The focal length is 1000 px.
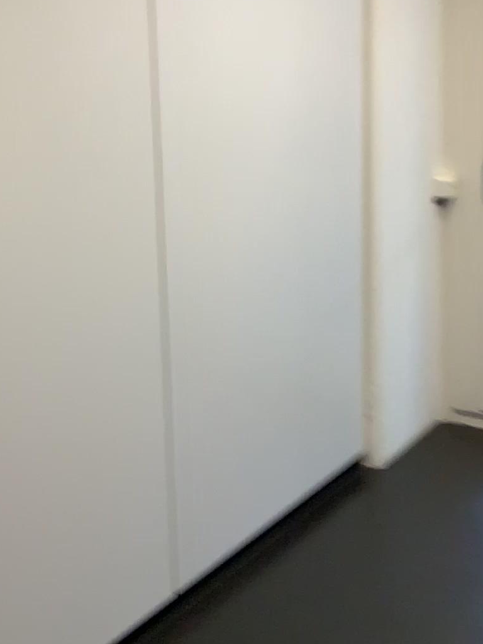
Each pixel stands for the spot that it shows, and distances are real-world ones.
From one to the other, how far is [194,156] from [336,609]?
130 cm

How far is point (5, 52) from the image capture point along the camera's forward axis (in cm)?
204

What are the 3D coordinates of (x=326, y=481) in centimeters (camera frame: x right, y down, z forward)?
(28, 53, 343)

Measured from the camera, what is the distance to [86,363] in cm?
243

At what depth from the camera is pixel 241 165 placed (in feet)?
9.31

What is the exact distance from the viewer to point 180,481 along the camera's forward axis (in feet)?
9.28

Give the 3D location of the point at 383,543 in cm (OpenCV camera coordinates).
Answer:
(43, 67, 318)

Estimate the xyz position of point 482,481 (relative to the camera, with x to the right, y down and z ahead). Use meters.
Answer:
(0.83, 0.55, 3.59)

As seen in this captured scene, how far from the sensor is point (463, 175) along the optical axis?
373cm

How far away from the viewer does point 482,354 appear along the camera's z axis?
13.0ft

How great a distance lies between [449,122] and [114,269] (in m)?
1.73

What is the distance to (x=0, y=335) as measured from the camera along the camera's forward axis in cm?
217

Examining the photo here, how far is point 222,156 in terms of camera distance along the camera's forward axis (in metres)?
2.76

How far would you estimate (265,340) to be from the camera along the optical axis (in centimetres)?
304

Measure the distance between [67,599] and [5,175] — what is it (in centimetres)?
108
